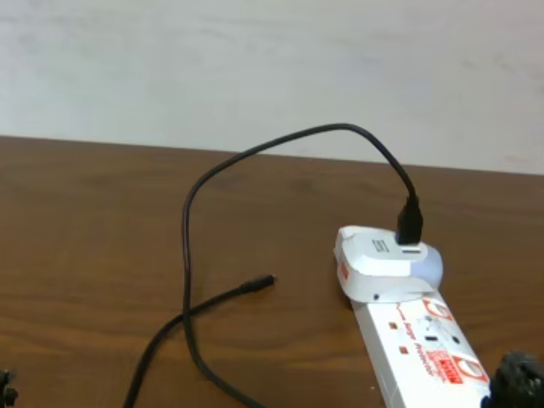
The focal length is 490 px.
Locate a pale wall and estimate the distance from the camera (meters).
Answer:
(210, 49), 0.563 meters

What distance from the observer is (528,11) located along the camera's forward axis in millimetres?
573

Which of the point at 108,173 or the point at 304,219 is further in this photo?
the point at 108,173

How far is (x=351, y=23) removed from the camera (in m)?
0.564

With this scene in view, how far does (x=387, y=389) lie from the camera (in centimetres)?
30.3

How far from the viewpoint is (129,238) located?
43.3 cm

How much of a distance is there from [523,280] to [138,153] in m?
0.435

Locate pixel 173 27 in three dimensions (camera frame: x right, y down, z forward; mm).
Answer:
(-111, -196, 549)

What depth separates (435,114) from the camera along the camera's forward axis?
0.620 m

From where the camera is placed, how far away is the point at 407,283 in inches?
13.86

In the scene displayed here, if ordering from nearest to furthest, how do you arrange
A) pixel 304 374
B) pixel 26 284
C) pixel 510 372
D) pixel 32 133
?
pixel 510 372
pixel 304 374
pixel 26 284
pixel 32 133

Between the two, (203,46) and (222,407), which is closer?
(222,407)

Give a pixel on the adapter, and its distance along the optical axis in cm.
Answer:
(378,257), 35.2 cm

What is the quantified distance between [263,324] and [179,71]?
13.41 inches

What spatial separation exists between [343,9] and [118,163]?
30.7 centimetres

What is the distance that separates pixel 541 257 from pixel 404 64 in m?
0.260

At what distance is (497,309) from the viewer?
0.403m

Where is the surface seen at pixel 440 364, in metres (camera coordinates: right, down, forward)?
(0.102, 0.098, 0.301)

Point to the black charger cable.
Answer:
(186, 245)

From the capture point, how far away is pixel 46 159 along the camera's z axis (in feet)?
1.824
